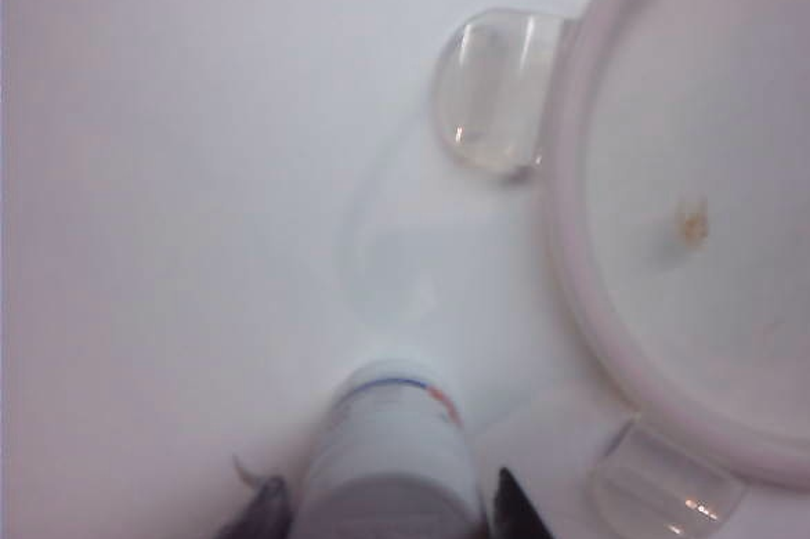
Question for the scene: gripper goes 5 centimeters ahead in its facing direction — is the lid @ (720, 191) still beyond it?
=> Yes
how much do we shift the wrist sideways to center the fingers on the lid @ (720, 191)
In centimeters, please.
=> Around 7.5 centimeters right.
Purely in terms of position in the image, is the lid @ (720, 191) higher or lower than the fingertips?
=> In the image, the lid @ (720, 191) appears higher than the fingertips.
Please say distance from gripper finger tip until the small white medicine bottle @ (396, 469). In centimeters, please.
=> Distance is 0.4 centimeters.
